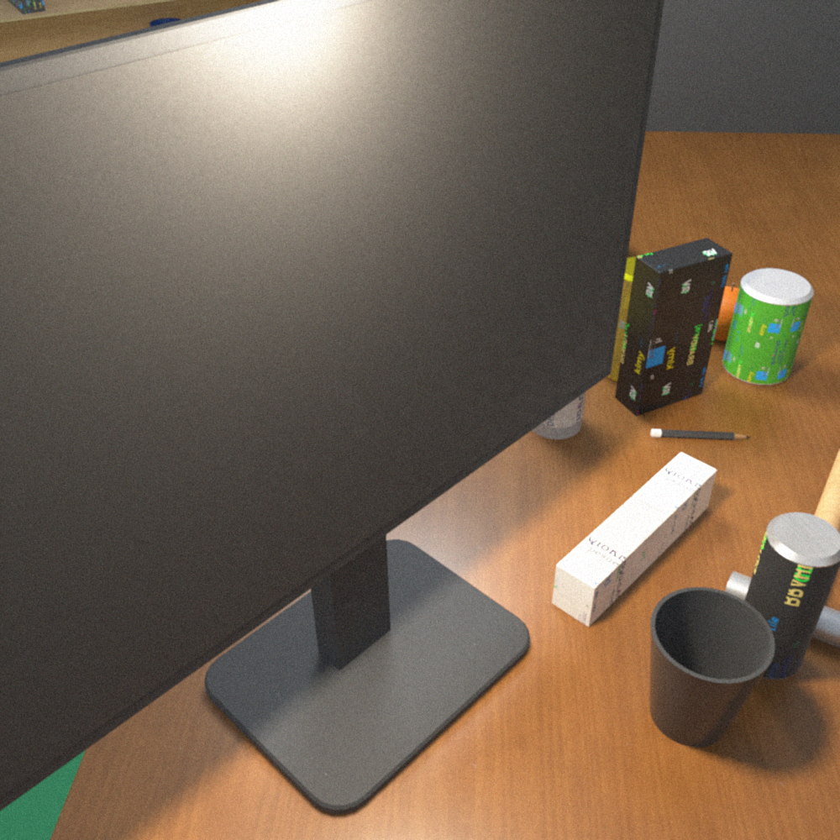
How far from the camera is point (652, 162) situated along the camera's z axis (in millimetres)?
1509

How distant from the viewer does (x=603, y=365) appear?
2.580 feet

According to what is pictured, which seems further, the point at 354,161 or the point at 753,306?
the point at 753,306

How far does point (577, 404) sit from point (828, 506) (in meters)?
0.250

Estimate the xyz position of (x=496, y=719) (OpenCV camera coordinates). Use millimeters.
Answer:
(57, 223, 680)

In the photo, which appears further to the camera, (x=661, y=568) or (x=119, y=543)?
(x=661, y=568)

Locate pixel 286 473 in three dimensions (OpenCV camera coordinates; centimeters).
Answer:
(-7.9, 3.2, 54.1)

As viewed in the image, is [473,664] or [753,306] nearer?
[473,664]

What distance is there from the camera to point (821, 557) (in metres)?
0.624

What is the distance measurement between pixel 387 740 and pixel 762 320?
0.594 meters

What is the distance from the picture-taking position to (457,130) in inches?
20.48

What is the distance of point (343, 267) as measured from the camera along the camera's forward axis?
50.0 cm

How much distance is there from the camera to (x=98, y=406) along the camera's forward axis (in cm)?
42.2

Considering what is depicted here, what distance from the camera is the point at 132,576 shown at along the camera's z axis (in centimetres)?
48.5

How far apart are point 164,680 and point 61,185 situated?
305 millimetres

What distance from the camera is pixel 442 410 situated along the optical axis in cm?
63.3

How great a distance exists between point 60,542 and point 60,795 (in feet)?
4.347
